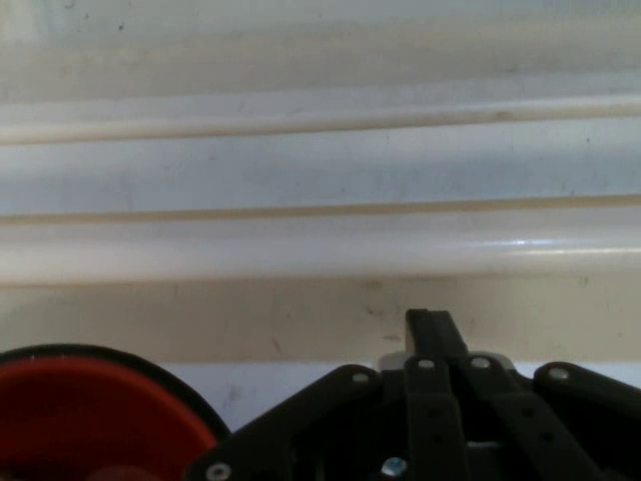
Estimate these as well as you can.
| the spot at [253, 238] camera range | 16.3 cm |
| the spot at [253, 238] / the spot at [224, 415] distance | 11.6 cm |
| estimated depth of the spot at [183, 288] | 26.9 cm |
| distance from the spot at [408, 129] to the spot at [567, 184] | 7.3 cm |
